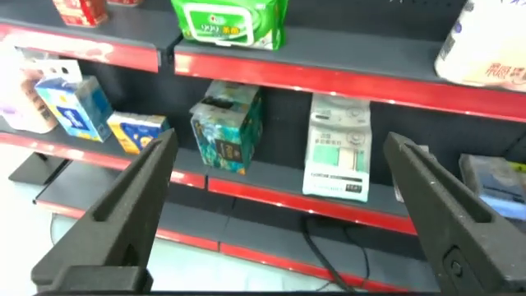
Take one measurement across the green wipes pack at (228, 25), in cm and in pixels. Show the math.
Actual size ≈ 18.1 cm
Endpoints: (179, 25), (283, 25)
Size in pixels = 283 - 179 = 104 px
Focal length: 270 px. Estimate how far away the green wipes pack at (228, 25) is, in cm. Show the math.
Depth = focal length × actual size / size in pixels = 270 × 18.1 / 104 = 47.0 cm
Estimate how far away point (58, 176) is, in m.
1.174
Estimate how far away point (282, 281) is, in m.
1.029
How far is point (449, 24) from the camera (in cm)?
55.2
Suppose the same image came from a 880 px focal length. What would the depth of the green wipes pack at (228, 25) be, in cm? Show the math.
Depth = focal length × actual size / size in pixels = 880 × 18.1 / 104 = 153.2 cm
